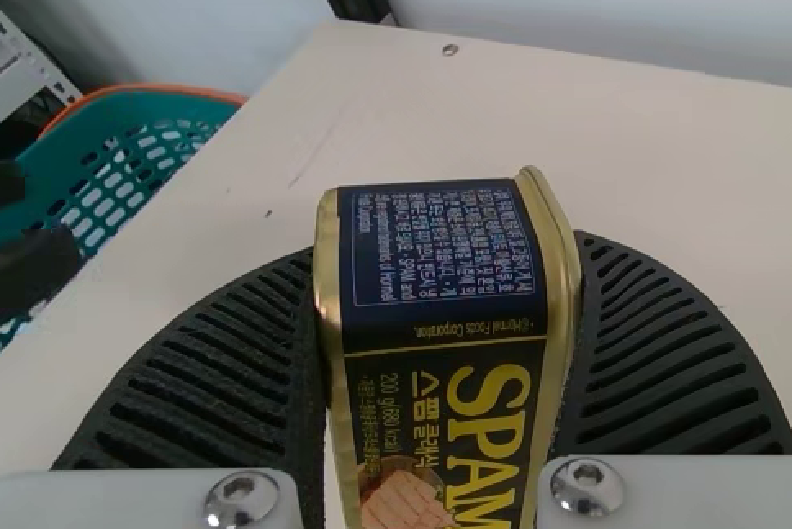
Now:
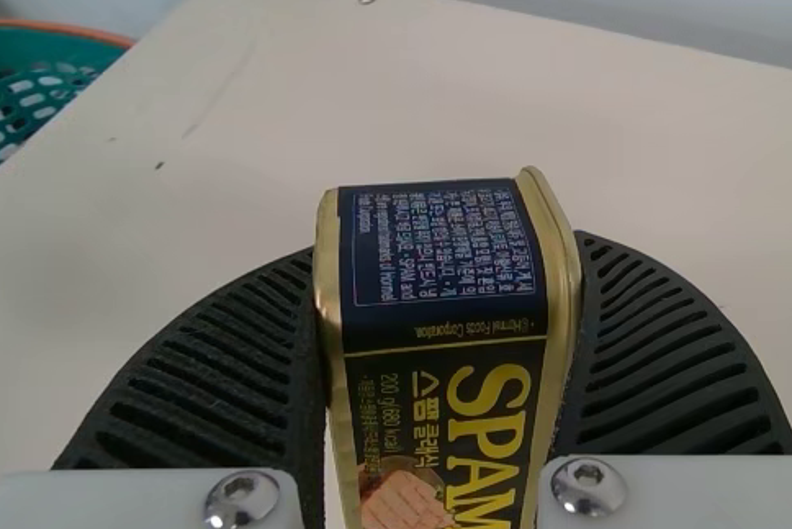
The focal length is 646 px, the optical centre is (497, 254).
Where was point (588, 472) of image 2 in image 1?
on the gripper
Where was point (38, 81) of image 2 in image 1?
[161, 136]
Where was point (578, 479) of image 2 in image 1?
on the gripper
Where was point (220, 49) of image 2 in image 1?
[318, 104]
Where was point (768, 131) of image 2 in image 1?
out of view
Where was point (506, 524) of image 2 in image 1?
on the gripper
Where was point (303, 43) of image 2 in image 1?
[392, 94]
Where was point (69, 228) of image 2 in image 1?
[193, 271]
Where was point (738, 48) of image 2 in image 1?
out of view
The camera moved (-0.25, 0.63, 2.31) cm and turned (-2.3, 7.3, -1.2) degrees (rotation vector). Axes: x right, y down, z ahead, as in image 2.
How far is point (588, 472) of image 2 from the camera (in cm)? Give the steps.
In image 1: it moves with the camera, so can't triangulate
Depth ≈ 6.6 cm
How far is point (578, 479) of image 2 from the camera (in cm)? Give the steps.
In image 1: it moves with the camera, so can't triangulate
Depth ≈ 6.5 cm
